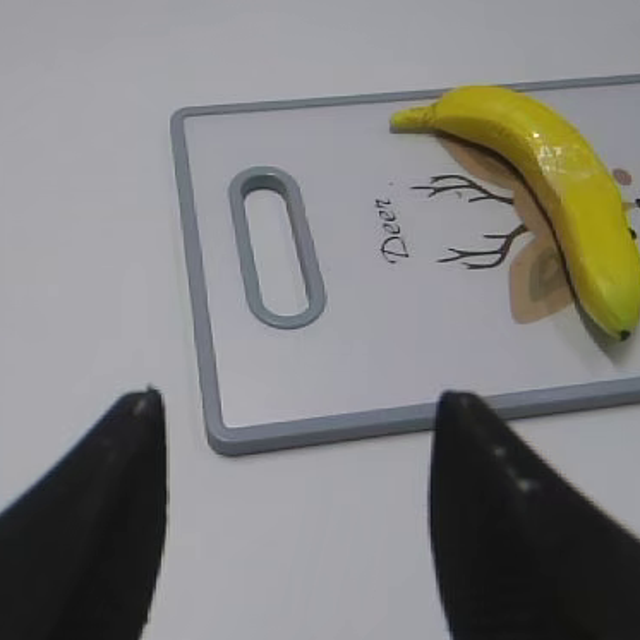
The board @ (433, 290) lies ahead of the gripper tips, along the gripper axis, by 28.9 cm.
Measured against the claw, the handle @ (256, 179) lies left.
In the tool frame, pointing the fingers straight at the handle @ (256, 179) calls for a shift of 1.9 cm left and 6.5 cm down.
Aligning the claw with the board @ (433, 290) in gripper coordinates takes 7.3 cm right and 10.4 cm down.
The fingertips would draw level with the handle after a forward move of 35.5 cm.
